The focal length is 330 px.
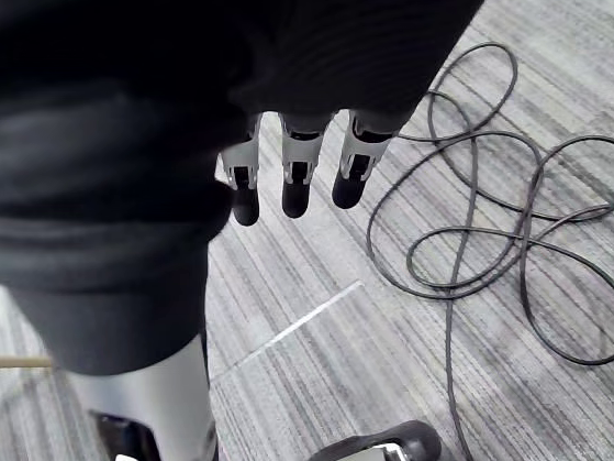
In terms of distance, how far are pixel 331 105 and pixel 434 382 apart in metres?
0.485

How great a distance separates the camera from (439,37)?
7.5 centimetres

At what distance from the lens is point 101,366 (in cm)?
5.8

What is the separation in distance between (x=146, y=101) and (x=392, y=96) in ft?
0.208

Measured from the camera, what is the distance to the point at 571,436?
1.311 ft

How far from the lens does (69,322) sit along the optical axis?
2.08 inches

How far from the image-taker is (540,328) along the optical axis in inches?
17.73

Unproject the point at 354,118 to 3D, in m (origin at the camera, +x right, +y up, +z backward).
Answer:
(0.017, 0.041, -0.127)

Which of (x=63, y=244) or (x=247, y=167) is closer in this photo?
(x=63, y=244)

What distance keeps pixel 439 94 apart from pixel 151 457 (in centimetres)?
65.5

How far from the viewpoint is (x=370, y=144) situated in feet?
0.447

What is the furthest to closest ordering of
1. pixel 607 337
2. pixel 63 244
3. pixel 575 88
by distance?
pixel 575 88, pixel 607 337, pixel 63 244

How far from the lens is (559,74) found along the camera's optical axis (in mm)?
545

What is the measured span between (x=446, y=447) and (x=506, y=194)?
367mm

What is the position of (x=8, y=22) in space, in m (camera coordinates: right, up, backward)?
(-0.034, 0.024, -0.037)

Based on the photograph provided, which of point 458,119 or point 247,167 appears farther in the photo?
point 458,119

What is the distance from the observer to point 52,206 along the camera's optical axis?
0.045 meters

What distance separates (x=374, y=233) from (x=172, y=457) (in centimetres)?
51.2

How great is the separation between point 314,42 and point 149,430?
85mm

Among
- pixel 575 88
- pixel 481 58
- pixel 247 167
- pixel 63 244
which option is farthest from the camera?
pixel 481 58

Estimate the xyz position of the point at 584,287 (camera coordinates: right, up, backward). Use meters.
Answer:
(0.361, -0.075, -0.449)

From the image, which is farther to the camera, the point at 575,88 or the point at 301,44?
the point at 575,88

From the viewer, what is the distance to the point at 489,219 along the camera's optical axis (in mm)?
514
